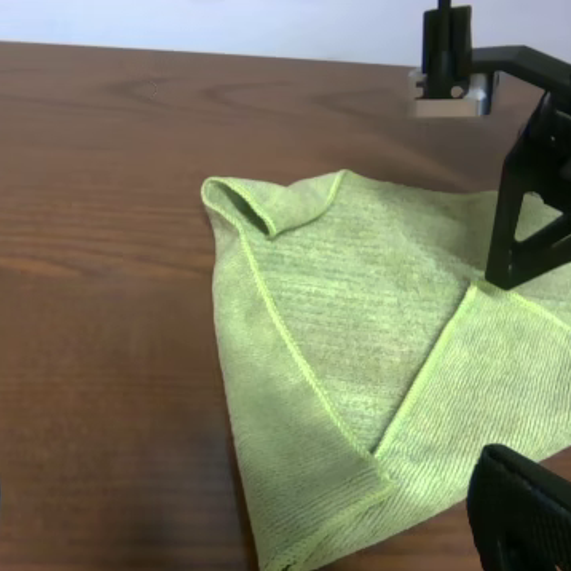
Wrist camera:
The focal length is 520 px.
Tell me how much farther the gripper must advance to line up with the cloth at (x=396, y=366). About 169 millimeters, forward only.
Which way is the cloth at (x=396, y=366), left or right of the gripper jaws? Right, I think.
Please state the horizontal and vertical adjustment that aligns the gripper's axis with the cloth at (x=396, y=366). Move 94 millimeters to the right and 94 millimeters down.
